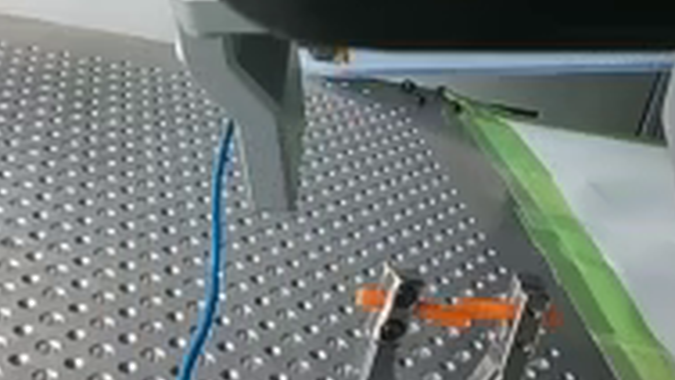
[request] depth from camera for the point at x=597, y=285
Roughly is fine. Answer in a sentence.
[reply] The point at x=597, y=285 appears at a camera distance of 24 in.
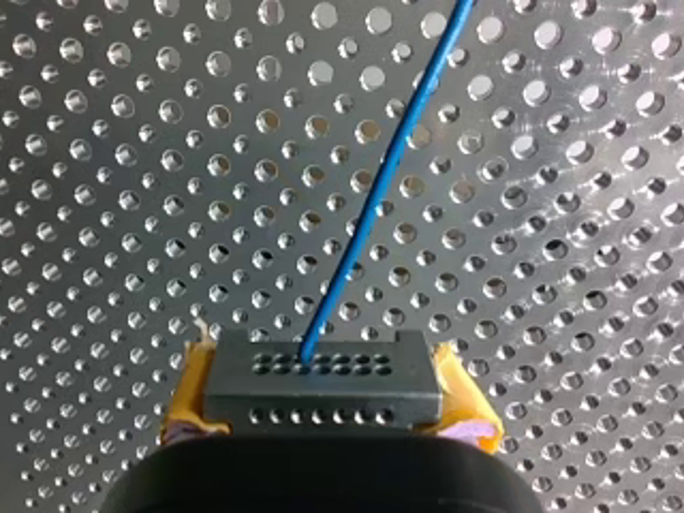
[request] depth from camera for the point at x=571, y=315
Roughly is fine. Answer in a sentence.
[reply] The point at x=571, y=315 appears at a camera distance of 11 in.
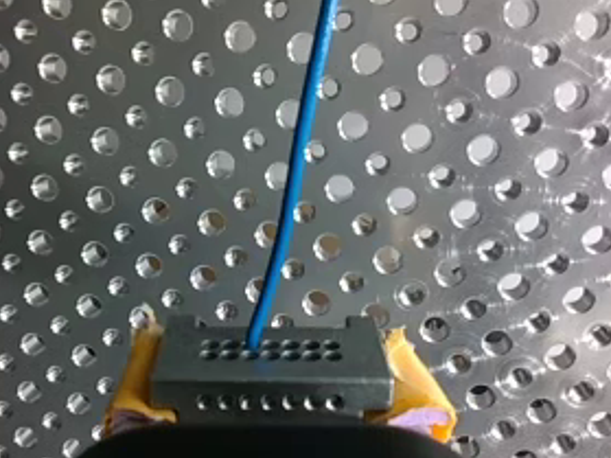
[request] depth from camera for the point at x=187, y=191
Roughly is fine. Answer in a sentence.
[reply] The point at x=187, y=191 appears at a camera distance of 9 in.
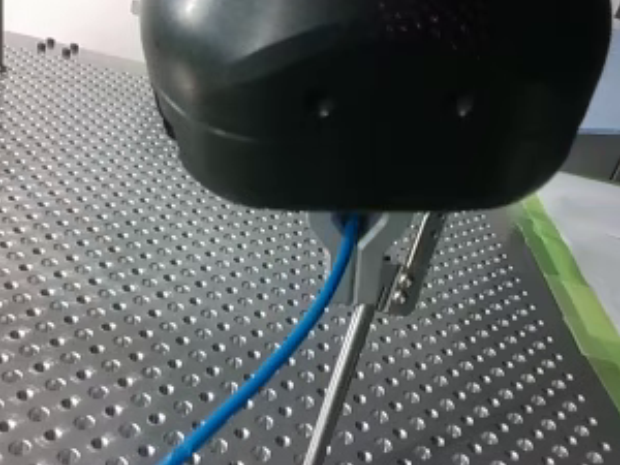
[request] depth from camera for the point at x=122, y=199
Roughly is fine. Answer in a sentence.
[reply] The point at x=122, y=199 appears at a camera distance of 19 in.
